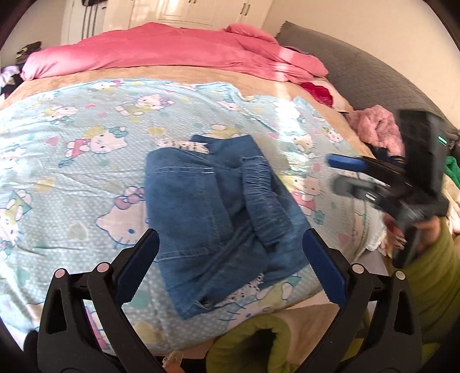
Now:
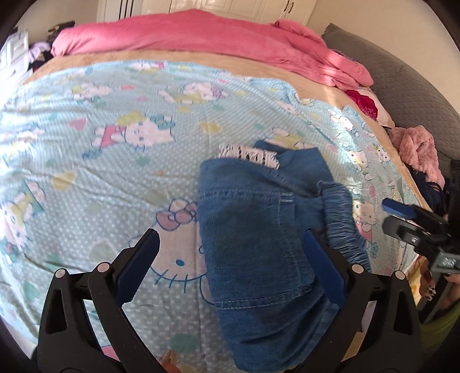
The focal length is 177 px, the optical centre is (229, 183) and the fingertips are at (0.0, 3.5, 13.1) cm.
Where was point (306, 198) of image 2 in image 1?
[226, 170]
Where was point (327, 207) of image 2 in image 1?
[244, 173]
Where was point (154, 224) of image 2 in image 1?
[112, 206]
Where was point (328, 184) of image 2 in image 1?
[250, 158]
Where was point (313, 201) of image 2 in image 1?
[233, 171]
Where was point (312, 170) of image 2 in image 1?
[243, 153]
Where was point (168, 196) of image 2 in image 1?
[122, 185]
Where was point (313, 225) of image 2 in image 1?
[233, 189]
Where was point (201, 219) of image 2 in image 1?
[146, 199]
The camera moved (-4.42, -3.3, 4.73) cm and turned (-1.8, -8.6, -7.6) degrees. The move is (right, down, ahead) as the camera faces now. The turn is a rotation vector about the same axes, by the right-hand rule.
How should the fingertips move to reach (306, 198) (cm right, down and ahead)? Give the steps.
Same point in image 1: (226, 170)
Lens distortion: too large to triangulate
Depth by eye: about 15.7 cm
Right of the camera: about 7.3 cm
Down from the camera: about 1.5 cm
Offset = (right, down, depth) - fingertips = (7.3, 1.5, 15.7) - (0.0, 3.5, 13.1) = (7.3, -2.0, 2.6) cm
Would closing now pinch that exact spot? no
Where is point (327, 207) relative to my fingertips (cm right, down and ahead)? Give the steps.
Same point in image 1: (244, 173)
Lens distortion: too large to triangulate
Depth by eye: about 14.7 cm
Right of the camera: about 9.2 cm
Down from the camera: about 2.3 cm
Offset = (right, down, depth) - fingertips = (9.2, 2.3, 14.7) - (0.0, 3.5, 13.1) = (9.2, -1.2, 1.6) cm
Would closing now pinch that exact spot? no
